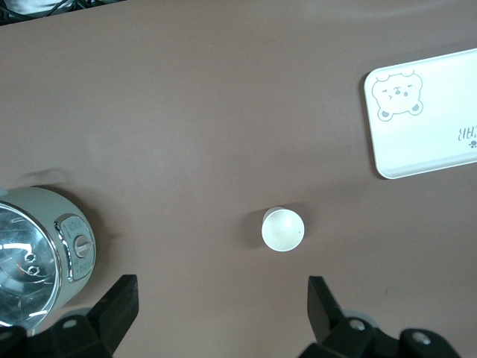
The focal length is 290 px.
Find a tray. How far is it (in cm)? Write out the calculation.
Pixel: (425, 118)
Edge pixels: (416, 60), (438, 169)
Apparent span = sqrt((438 - 416)**2 + (169 - 60)**2) = 111 px
Actual span ~ 22.4 cm
Depth = focal length * actual span / apparent span = 290 * 22.4 / 111 = 58.5 cm
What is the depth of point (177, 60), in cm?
56.7
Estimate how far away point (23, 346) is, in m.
0.101
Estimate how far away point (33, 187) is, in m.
0.559
